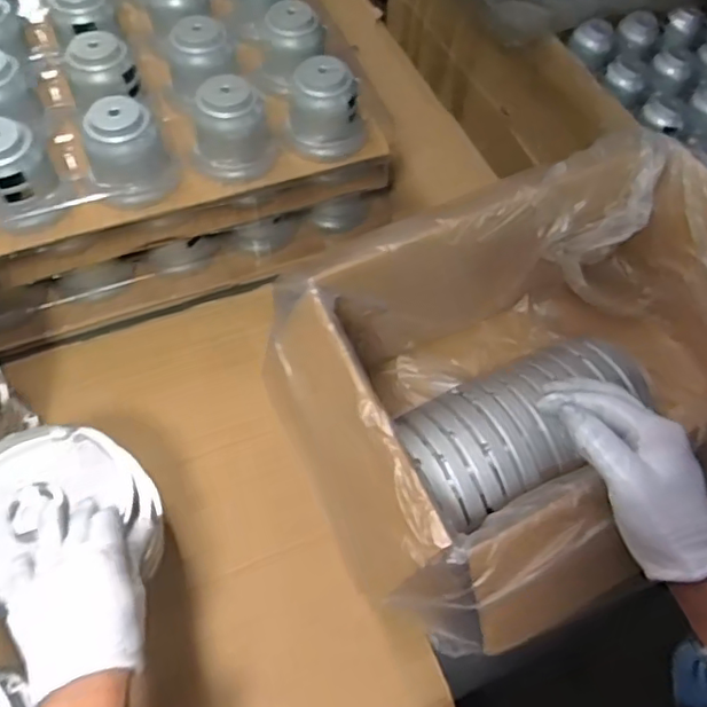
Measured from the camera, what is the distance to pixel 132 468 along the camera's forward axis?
589 mm

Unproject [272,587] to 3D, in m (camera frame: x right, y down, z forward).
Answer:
(-0.078, 0.224, 0.669)

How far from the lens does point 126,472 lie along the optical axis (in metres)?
0.570

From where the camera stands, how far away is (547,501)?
49.8 centimetres

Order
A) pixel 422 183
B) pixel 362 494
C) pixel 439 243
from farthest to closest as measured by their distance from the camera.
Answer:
1. pixel 422 183
2. pixel 439 243
3. pixel 362 494

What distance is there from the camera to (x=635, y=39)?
1132 mm

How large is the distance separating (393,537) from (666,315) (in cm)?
48.2

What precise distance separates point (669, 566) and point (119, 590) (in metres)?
0.347

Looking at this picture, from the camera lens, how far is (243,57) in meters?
0.748

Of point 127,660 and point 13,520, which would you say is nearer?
point 127,660

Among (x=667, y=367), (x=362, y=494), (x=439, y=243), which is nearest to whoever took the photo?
(x=362, y=494)

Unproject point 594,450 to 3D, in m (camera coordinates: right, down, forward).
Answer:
(0.146, 0.058, 0.405)

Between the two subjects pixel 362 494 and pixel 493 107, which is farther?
pixel 493 107

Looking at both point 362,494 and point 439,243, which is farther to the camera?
point 439,243

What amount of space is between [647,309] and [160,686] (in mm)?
661

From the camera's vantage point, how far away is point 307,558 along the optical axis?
2.216 ft

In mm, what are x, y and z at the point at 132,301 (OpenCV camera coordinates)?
(-270, -65, 820)

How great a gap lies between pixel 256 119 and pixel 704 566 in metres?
0.544

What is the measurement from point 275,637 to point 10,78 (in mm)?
603

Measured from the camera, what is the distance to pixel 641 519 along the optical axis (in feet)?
1.287

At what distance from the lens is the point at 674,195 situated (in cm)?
69.9

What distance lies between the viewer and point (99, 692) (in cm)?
43.2

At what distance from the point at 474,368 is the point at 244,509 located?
0.298 metres
